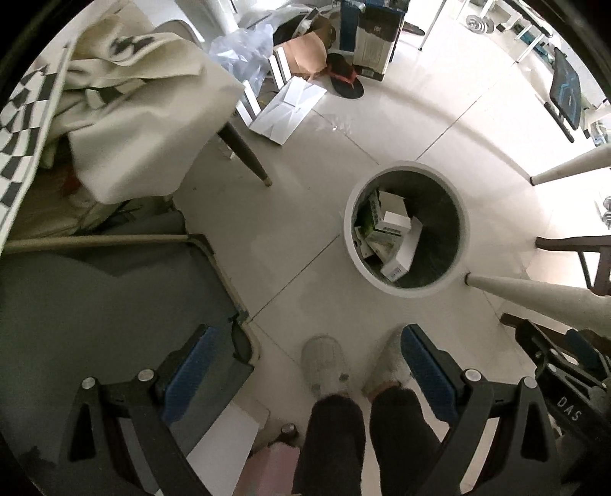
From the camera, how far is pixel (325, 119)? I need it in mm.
569
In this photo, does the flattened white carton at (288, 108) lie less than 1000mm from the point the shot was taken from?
Yes
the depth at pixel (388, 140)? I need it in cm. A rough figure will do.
56
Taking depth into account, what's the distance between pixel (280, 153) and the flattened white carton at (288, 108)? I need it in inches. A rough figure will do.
6
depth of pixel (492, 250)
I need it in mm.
539
